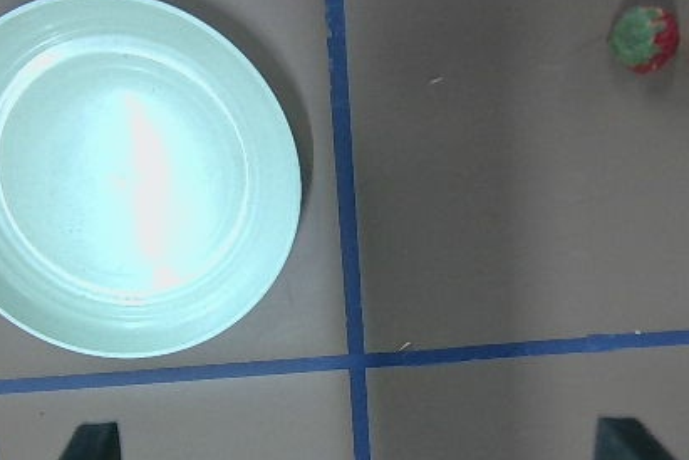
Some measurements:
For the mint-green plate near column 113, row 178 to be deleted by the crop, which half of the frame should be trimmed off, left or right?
left
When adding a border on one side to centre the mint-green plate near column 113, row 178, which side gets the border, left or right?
left
